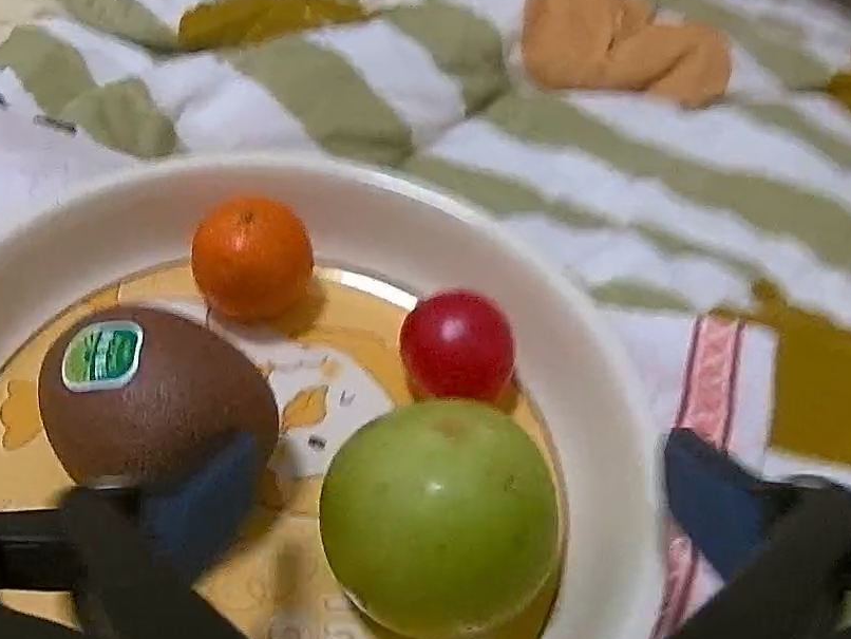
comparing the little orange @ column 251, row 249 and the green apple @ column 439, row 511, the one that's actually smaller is the little orange.
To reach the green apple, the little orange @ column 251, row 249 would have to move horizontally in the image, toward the right.
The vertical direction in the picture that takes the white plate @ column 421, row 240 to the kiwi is down.
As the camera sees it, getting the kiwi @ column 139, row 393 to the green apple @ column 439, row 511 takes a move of 6 cm right, 2 cm down and 1 cm back.
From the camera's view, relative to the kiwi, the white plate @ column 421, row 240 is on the right.
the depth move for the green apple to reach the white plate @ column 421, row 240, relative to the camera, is farther
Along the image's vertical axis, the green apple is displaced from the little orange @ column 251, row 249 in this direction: down.
